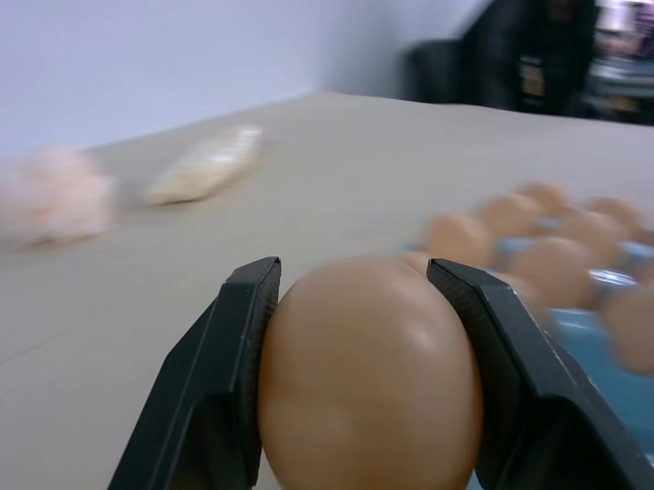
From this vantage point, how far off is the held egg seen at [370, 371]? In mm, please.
64

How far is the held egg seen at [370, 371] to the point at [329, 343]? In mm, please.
8

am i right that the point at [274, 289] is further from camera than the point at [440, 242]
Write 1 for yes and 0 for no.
0

